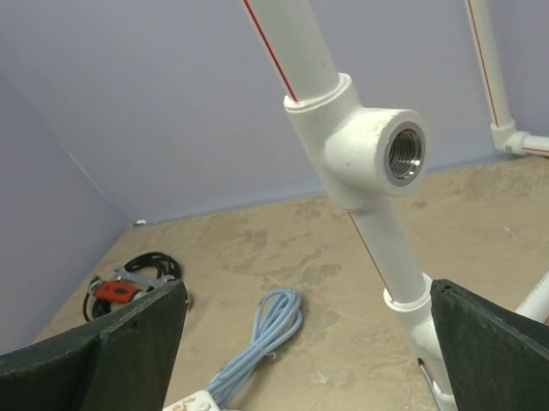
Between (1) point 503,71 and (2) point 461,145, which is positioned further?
(2) point 461,145

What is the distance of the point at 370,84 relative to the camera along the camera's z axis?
0.626 meters

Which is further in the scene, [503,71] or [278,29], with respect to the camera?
[503,71]

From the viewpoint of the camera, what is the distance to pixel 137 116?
83.0 cm

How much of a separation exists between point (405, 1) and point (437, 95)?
14.1cm

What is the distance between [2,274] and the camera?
81.8 cm

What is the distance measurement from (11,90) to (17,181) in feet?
0.611

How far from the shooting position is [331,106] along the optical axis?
0.183 m

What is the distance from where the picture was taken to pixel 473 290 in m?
0.445

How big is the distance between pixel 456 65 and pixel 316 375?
1.472 ft

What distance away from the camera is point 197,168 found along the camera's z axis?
0.867 m

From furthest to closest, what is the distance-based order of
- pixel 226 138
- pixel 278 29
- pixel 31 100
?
1. pixel 31 100
2. pixel 226 138
3. pixel 278 29

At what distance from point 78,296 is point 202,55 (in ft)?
1.771

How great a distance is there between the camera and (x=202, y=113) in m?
0.770

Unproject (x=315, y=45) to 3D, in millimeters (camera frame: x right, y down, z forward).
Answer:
(17, -67, 176)

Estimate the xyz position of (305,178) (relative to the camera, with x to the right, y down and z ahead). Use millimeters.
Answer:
(59, -51, 785)

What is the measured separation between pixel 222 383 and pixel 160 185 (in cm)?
55.0

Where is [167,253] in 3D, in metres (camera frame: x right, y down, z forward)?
(-0.204, 0.094, 0.836)

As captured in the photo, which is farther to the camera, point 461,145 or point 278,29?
point 461,145

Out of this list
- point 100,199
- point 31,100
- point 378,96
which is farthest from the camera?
point 100,199

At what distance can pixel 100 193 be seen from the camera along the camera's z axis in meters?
1.015

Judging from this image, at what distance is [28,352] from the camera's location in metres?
0.085

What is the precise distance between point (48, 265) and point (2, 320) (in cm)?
12.8
